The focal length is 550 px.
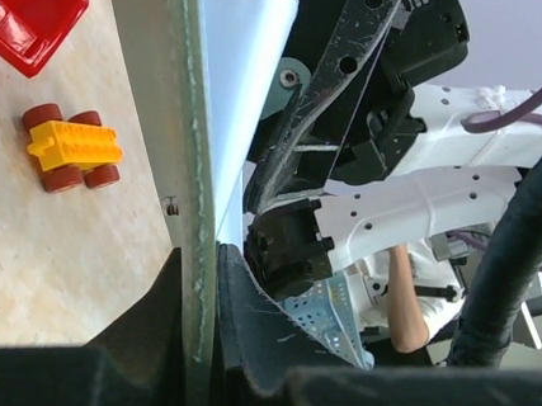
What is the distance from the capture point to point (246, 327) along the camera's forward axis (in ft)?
0.297

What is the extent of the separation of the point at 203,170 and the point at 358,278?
1.623 meters

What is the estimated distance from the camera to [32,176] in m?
0.373

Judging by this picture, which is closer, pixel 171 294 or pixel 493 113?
pixel 171 294

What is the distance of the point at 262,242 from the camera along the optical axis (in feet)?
1.891

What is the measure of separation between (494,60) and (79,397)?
0.908 metres

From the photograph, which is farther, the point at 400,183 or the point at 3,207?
the point at 400,183

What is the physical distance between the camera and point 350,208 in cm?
56.0

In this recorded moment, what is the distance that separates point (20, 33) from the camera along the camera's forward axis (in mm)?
340

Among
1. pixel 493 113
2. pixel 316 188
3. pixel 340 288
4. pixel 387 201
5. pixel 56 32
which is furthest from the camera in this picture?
pixel 340 288

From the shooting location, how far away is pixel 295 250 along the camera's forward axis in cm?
55.4

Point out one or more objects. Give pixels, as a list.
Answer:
- card holder (165, 71)

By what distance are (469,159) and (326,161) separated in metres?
0.220

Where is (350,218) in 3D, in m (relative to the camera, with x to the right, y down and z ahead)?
(0.077, 0.015, 0.556)

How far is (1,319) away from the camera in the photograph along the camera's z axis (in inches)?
11.72

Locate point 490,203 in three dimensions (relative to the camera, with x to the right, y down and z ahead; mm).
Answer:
(203, 0, 538)

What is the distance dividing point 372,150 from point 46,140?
0.738 feet

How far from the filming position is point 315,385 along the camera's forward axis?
3.6 cm
